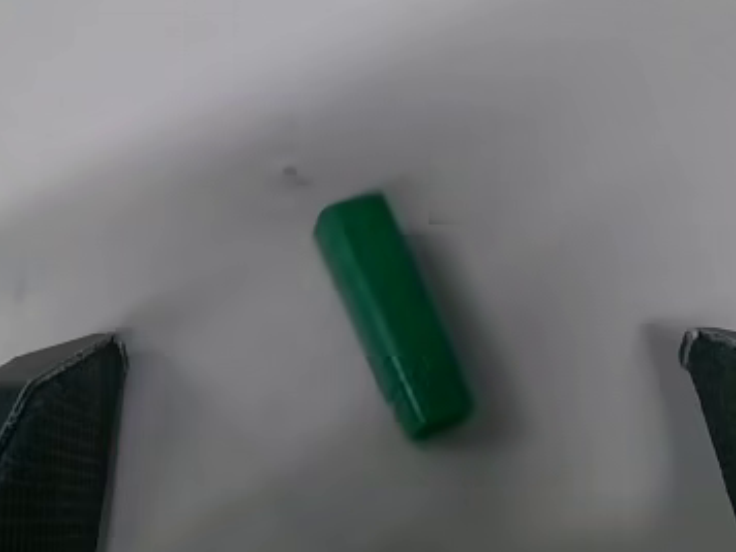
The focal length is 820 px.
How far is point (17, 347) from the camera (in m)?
0.106
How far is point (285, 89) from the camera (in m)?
0.130
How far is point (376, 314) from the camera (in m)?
0.104
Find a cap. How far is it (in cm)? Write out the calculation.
Pixel: (394, 318)
Endpoints: (345, 201), (444, 432)
Span in pixels = √((444 − 345)² + (432 − 201)²) = 251 px
Physical span ≈ 3.4 cm
Depth = focal length × physical span ÷ span in pixels = 820 × 3.4 ÷ 251 = 11.1 cm
